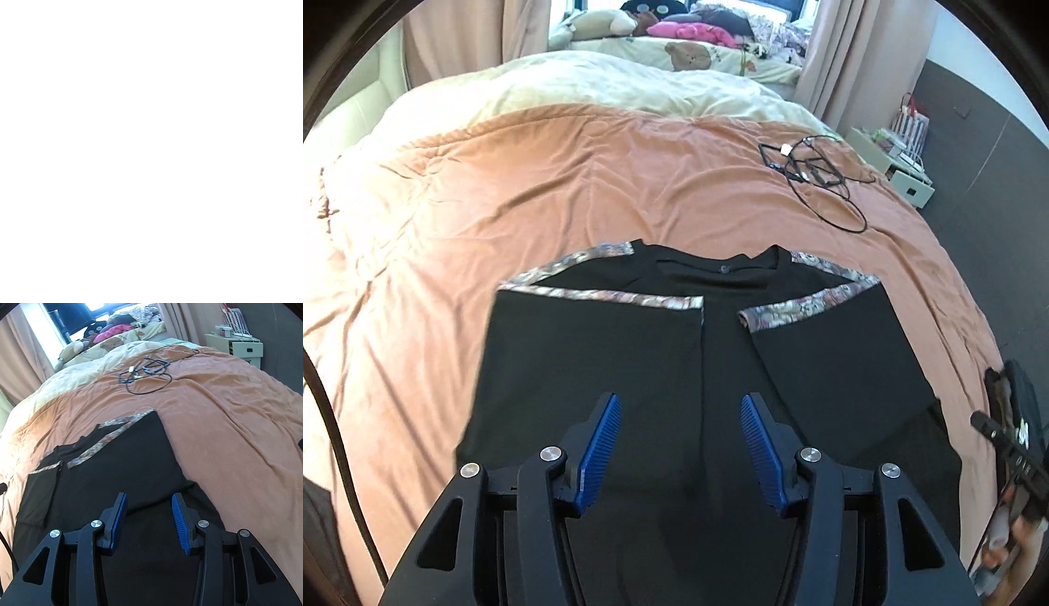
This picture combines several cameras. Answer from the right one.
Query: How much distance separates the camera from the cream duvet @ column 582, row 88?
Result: Roughly 47.4cm.
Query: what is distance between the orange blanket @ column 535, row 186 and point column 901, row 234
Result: Roughly 71.1cm.
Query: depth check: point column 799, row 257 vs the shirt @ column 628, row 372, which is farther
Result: Point column 799, row 257.
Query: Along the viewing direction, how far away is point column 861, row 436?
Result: Roughly 23.0cm.
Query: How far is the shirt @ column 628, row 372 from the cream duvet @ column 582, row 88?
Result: Roughly 65.9cm.
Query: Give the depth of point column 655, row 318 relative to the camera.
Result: Roughly 28.1cm.
